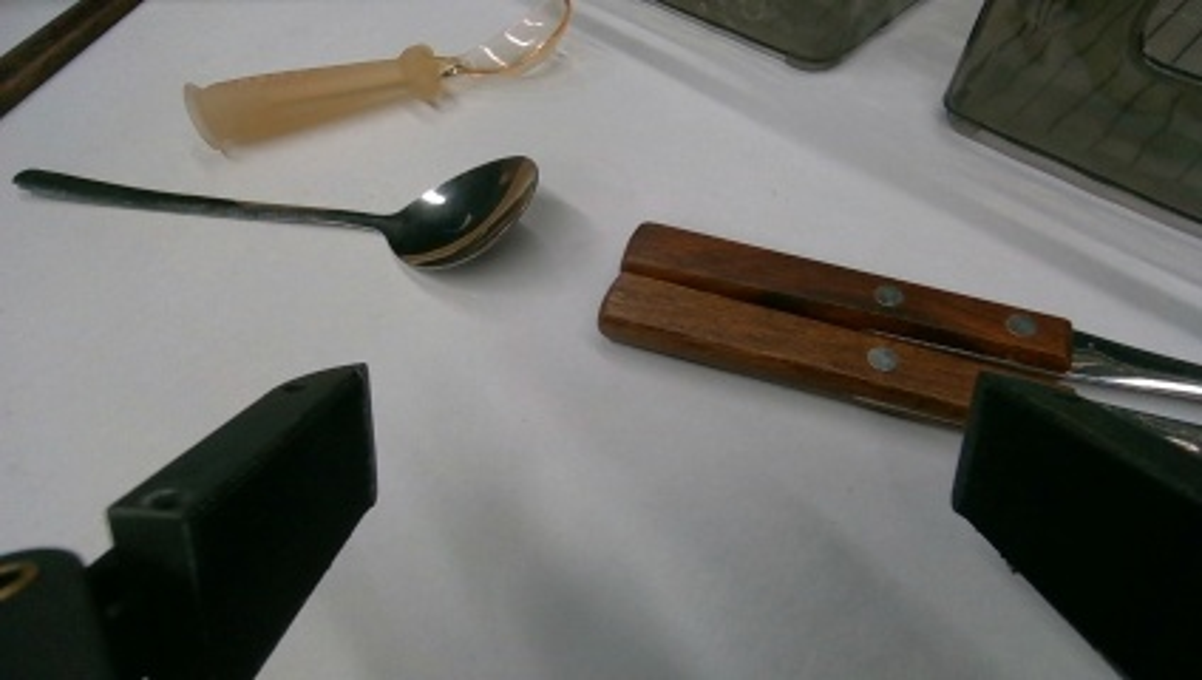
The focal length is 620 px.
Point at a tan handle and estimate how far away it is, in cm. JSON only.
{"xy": [248, 109], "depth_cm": 19.6}
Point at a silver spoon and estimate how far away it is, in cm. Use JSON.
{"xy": [452, 222], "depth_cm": 15.5}
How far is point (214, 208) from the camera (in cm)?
18.8
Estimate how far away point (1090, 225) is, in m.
0.153
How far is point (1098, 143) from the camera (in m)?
0.153
